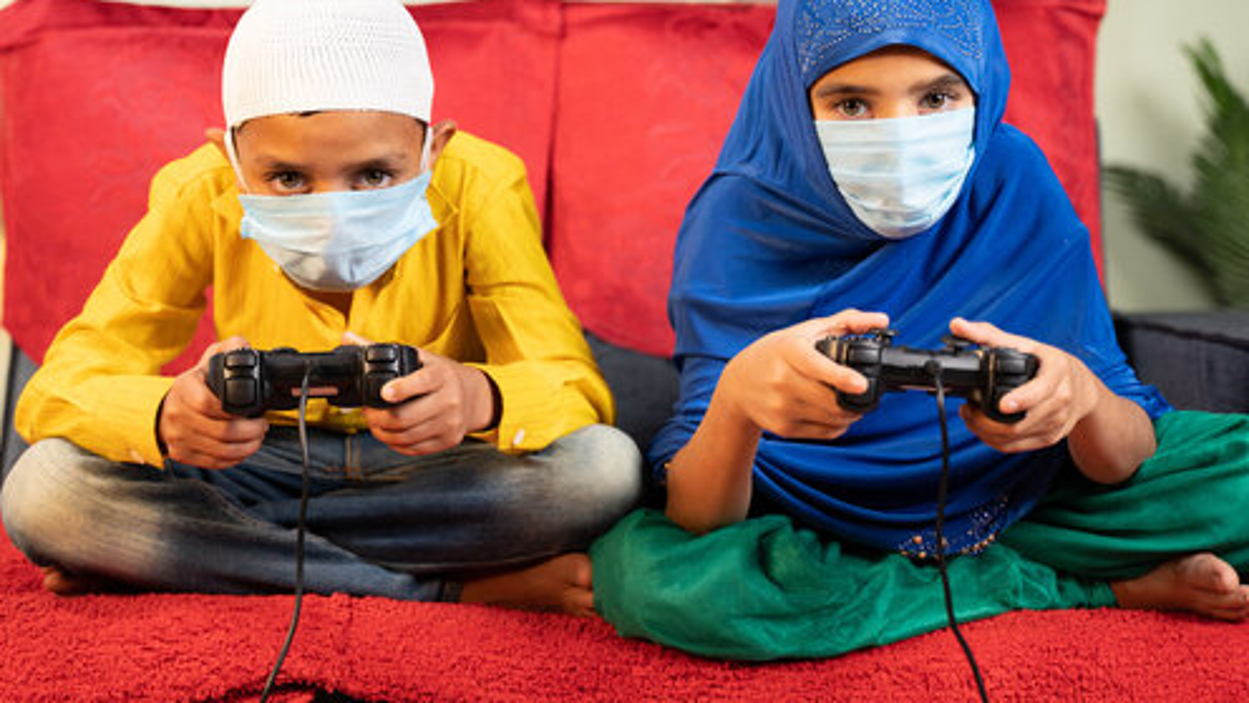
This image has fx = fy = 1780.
Give the true size of the black game controller near (x=326, y=371) along its longest axis. Report lengths in feet. Leave out the unit. 0.5
How far do you reckon the black game controller near (x=326, y=371) is from the green trousers near (x=1013, y=573), in feet? Leave out the unit. 1.9
From the camera, how far is the black game controller near (x=326, y=371), in feet? Leave out the unit. 4.3
